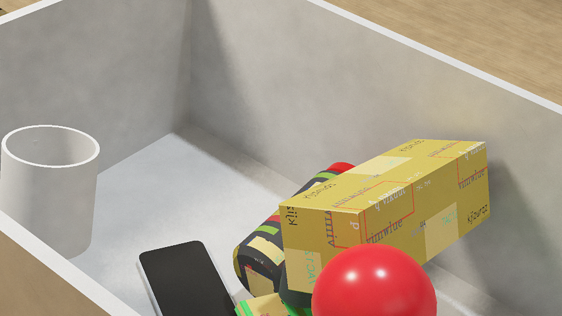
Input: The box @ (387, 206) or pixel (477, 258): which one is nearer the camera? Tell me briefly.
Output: That's the box @ (387, 206).
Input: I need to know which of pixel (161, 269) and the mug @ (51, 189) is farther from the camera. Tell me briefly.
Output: Pixel (161, 269) is the more distant one.
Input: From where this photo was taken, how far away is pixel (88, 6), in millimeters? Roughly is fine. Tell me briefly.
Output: The depth is 811 millimeters.
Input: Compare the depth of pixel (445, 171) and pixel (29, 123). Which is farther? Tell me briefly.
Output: Pixel (29, 123) sits farther back.
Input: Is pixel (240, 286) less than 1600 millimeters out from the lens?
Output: Yes.
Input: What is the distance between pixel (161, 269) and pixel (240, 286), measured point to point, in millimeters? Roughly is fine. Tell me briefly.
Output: Somewhere around 76 millimeters.
